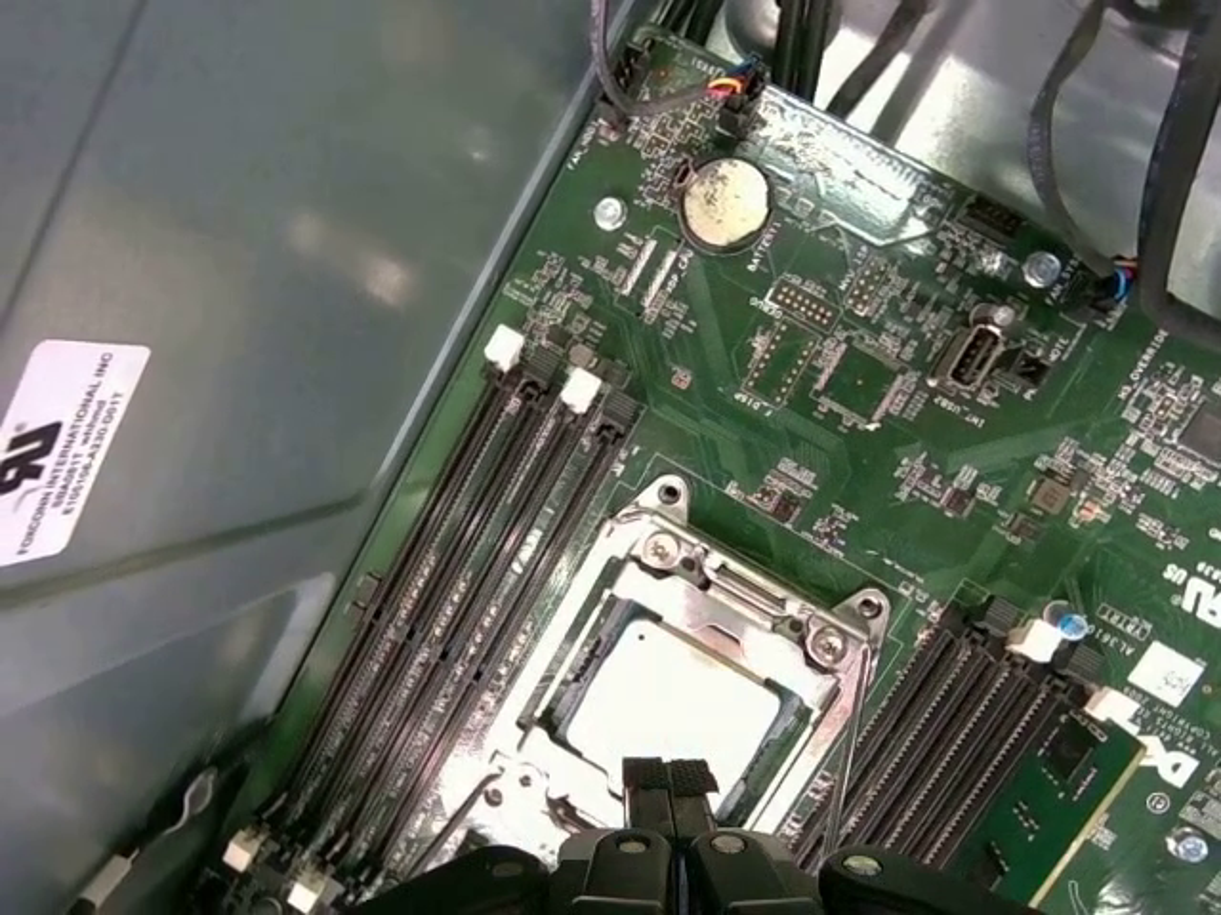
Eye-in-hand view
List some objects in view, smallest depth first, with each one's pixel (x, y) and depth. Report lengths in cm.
1. black cable: [1189, 117], 11.4 cm
2. black cable: [1040, 161], 12.7 cm
3. black cable: [617, 96], 16.3 cm
4. green motherboard: [857, 366], 17.9 cm
5. black cable: [815, 33], 18.3 cm
6. black cable: [848, 103], 18.7 cm

